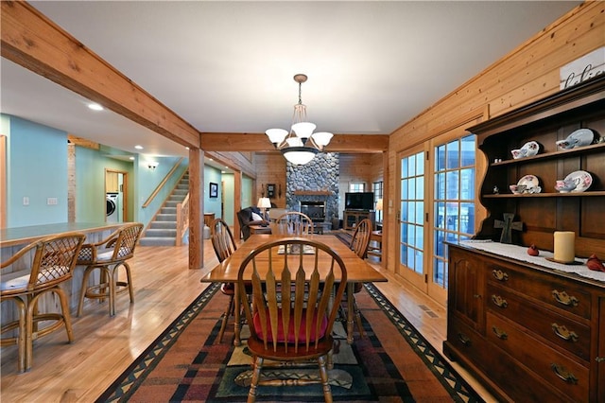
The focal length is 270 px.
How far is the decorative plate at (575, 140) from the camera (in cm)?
142.7
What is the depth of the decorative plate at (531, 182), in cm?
173.6
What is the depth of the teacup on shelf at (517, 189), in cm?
175.2
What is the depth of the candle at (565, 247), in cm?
132.7
